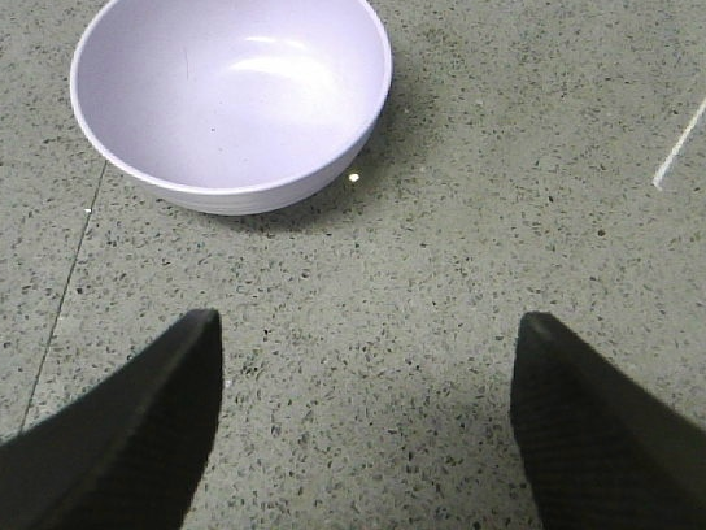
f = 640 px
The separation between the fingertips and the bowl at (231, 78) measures 23.4 cm.
